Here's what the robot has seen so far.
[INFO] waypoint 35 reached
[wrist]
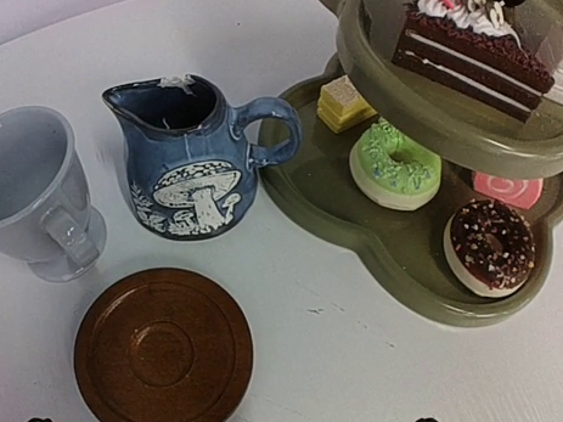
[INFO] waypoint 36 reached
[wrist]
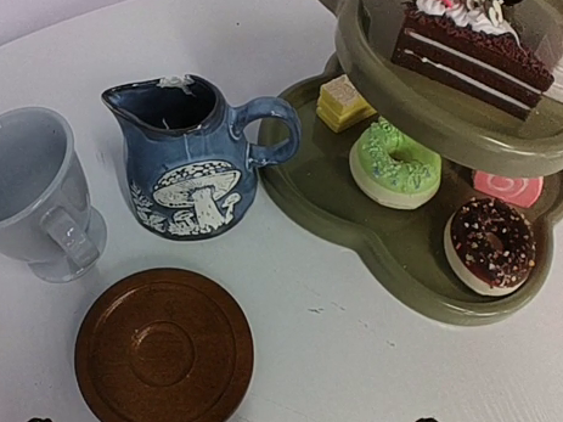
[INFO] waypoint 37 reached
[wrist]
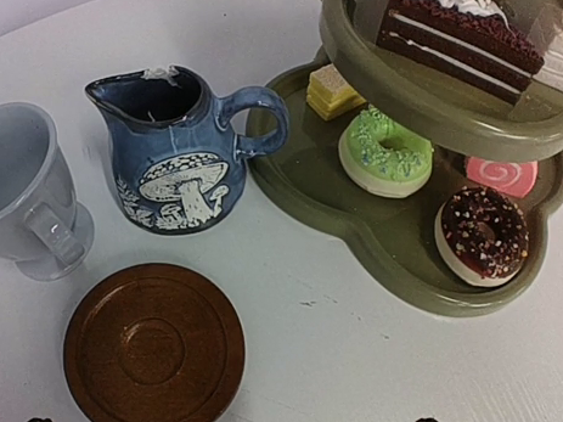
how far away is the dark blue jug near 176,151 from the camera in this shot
22.2 cm
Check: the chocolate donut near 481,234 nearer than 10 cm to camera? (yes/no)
no
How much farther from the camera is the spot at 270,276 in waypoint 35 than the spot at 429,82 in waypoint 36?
8.5 cm
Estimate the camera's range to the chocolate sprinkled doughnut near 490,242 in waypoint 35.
25.5 cm
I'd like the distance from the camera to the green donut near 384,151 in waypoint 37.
27.0 cm
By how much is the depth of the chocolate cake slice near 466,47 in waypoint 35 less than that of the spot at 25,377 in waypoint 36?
5.6 cm
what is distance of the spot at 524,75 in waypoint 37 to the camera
15.8 cm
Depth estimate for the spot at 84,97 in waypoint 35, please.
34.7 cm
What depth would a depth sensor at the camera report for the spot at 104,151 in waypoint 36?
31.4 cm
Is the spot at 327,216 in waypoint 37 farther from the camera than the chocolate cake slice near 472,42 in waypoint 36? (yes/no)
yes
